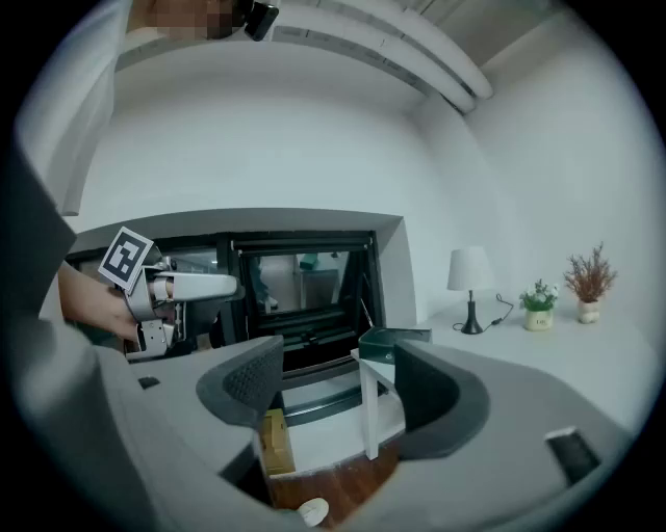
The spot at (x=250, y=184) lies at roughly 53.3 cm from the camera.
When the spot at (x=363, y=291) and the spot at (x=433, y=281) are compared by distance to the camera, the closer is the spot at (x=433, y=281).
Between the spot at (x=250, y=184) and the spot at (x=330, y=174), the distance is 35.9 cm.
